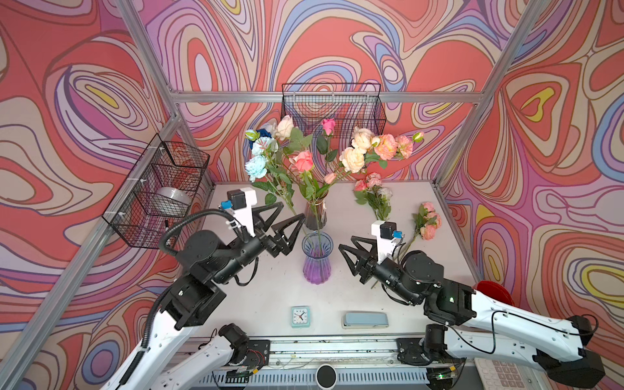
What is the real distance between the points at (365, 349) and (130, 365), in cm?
63.1
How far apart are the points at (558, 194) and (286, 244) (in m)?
0.759
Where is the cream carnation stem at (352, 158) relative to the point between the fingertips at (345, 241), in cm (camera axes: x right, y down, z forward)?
3.2, -23.5, 10.2
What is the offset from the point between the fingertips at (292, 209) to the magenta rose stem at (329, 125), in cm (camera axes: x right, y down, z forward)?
9.8, -27.4, 25.3
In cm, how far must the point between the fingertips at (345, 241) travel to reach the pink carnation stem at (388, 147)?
31.4
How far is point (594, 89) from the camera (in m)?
0.575
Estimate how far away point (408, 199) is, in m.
1.156
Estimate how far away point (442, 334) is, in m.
0.651
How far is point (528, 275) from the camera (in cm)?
74.8
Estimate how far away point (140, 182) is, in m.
0.711
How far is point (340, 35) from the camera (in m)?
0.806
